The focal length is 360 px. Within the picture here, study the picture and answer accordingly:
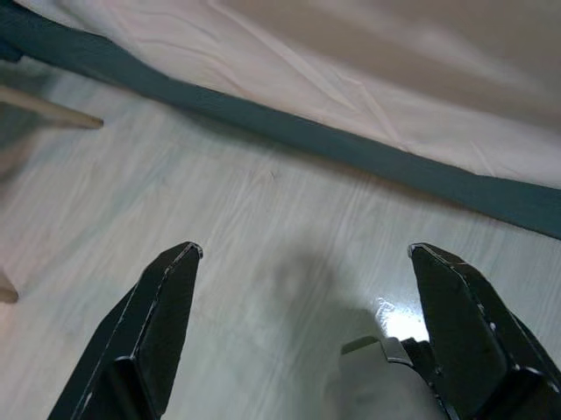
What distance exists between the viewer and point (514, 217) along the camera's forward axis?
17.21 inches

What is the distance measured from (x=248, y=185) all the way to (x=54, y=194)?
1.302ft

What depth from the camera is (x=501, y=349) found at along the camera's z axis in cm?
6.7

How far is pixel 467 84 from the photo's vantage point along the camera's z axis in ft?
0.778

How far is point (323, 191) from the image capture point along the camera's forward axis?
1.786 ft

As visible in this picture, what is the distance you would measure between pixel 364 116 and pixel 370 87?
3.8cm

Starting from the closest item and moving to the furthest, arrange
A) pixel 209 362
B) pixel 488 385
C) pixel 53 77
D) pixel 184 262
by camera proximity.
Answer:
1. pixel 488 385
2. pixel 184 262
3. pixel 209 362
4. pixel 53 77

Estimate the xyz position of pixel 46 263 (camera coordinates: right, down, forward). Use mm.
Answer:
(-422, 95, 644)

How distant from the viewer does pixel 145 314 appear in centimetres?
7.3

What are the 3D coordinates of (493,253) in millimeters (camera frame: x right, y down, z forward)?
(276, 55, 462)

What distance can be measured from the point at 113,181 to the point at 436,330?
66.6 cm

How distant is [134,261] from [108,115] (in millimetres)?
312

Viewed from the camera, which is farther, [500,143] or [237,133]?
[237,133]

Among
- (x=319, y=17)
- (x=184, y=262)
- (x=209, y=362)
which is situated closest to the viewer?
(x=184, y=262)

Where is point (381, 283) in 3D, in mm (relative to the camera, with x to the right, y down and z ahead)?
(138, 99, 490)

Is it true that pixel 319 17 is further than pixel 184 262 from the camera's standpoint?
Yes

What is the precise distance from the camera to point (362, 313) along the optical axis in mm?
488

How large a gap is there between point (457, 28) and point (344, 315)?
38.4cm

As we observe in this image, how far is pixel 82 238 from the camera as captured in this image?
2.096 ft

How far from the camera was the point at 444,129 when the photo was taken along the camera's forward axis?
0.287m

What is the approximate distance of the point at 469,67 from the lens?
0.731 feet

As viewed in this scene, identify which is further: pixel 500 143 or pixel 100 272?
pixel 100 272
